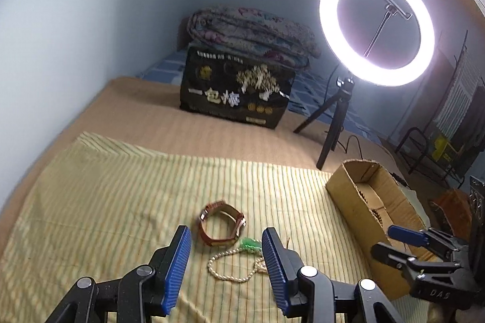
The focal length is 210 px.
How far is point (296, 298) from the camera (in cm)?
6.7
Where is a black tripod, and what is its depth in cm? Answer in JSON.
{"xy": [342, 97], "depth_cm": 36.0}
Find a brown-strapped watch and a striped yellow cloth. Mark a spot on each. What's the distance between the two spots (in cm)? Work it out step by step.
Brown-strapped watch: at (221, 206), depth ≈ 26.4 cm
Striped yellow cloth: at (110, 201), depth ≈ 24.1 cm
Offset across the image ≈ 14.7 cm
Depth offset = 26.4 - 24.1 = 2.3 cm
Straight-line distance = √(offset across the image² + depth offset²) = √(14.7² + 2.3²) = 14.9 cm
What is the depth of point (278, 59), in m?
0.99
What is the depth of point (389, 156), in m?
0.61
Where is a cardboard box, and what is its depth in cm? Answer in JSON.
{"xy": [373, 188], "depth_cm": 39.3}
